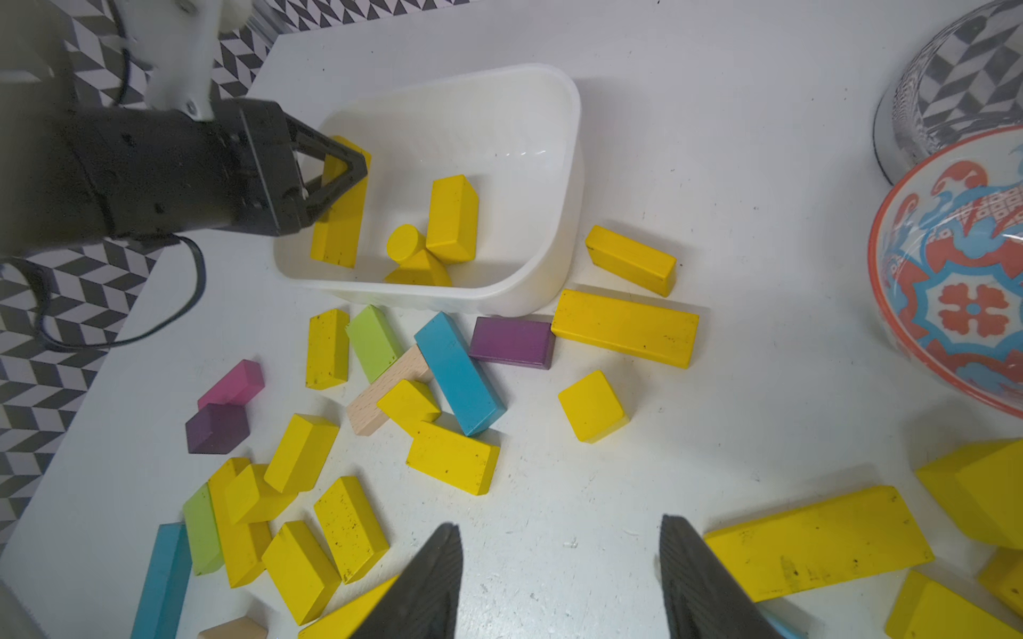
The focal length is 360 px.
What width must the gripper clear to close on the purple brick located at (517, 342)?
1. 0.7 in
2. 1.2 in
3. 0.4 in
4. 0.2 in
2.
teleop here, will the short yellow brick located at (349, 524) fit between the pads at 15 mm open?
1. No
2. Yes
1.
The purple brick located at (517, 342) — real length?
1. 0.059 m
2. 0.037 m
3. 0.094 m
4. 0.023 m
1.
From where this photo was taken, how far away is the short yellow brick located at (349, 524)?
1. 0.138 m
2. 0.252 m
2.
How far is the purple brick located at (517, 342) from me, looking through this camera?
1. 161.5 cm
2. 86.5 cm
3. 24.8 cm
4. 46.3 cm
3.
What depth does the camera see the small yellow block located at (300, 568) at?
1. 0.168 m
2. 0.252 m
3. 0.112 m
2.
